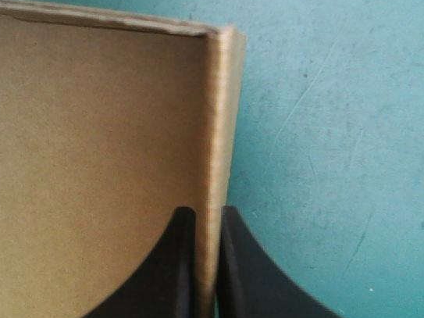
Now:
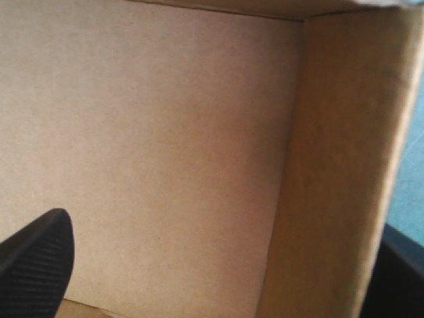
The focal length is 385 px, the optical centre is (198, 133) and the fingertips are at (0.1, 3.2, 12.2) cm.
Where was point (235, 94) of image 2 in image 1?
[144, 110]
